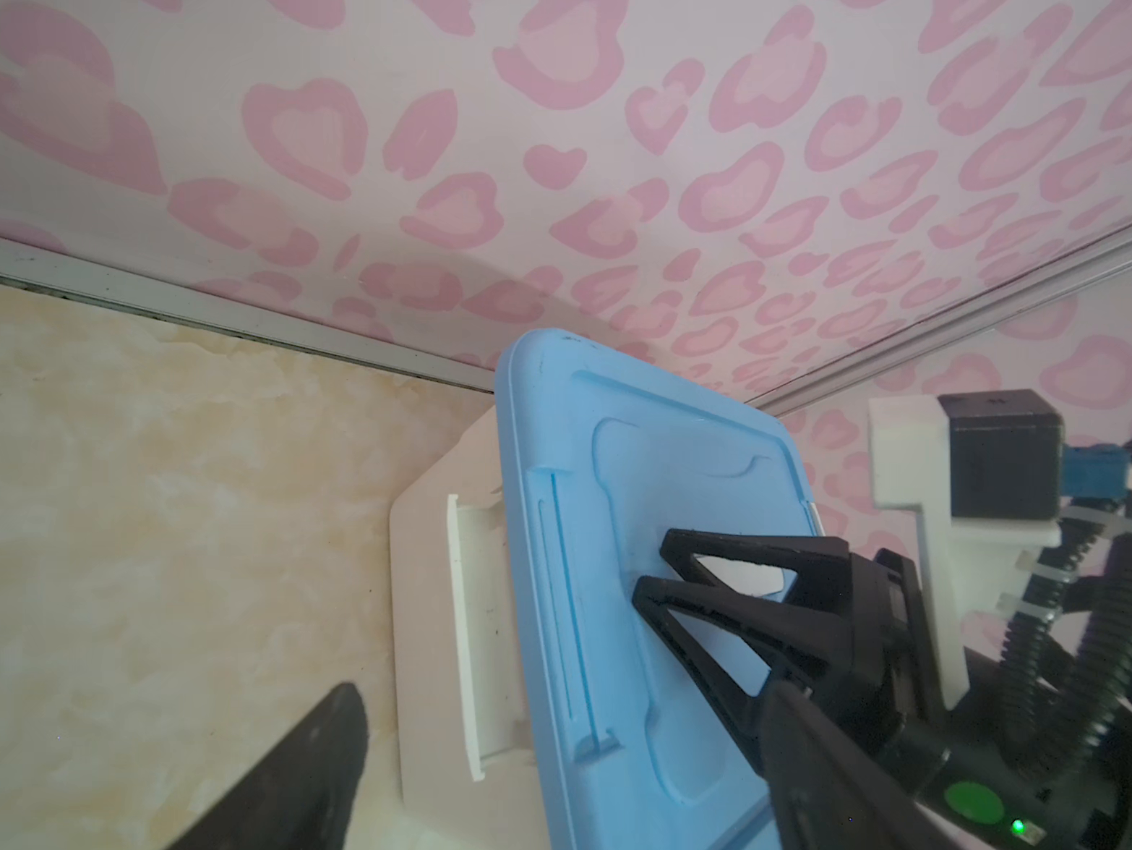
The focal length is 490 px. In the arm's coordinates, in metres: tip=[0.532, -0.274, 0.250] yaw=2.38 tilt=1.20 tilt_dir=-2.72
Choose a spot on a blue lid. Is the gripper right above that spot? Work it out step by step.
Blue lid: pixel (632, 456)
Spot straight below the gripper: (215, 751)
Gap right in the picture ≈ 0.105 m
Gap up in the picture ≈ 0.119 m
Picture right, in the arm's axes = (cos(yaw), sin(yaw)) = (cos(2.38), sin(2.38)) = (-0.724, 0.690)
Picture up, in the arm's axes = (-sin(yaw), cos(yaw)) = (-0.690, -0.724)
Move = gap right · picture right + gap up · picture up = 0.105 · (-0.724, 0.690) + 0.119 · (-0.690, -0.724) = (-0.158, -0.014) m
Target = tip + move = (0.532, -0.274) + (-0.158, -0.014) = (0.374, -0.288) m
Distance to move = √((-0.158)² + (-0.014)²) = 0.159 m
Lined up (within 0.02 m)? 0.159 ≥ 0.02, so no
